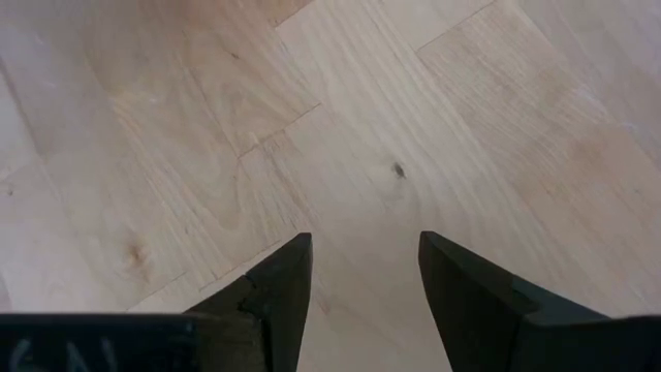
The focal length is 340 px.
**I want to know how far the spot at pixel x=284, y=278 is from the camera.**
2.9 inches or so.

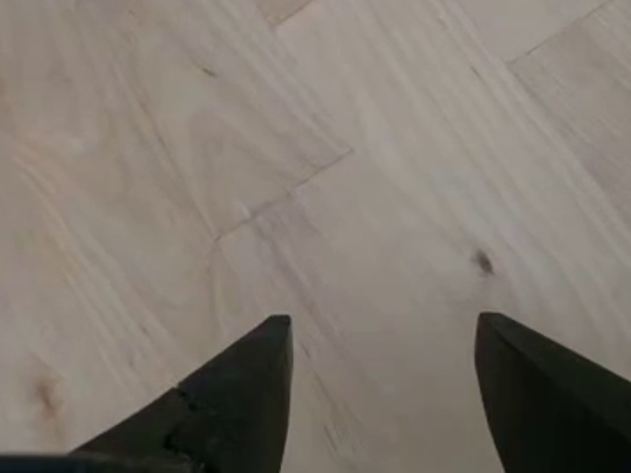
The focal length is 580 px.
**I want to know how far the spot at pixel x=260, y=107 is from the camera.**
6.7 inches or so.

